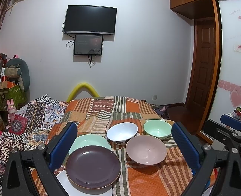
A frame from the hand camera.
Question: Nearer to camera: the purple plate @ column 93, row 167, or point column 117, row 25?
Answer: the purple plate @ column 93, row 167

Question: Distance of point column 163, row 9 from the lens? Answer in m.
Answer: about 1.51 metres

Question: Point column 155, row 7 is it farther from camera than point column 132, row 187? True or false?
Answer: true

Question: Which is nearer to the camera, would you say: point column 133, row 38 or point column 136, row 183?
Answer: point column 136, row 183

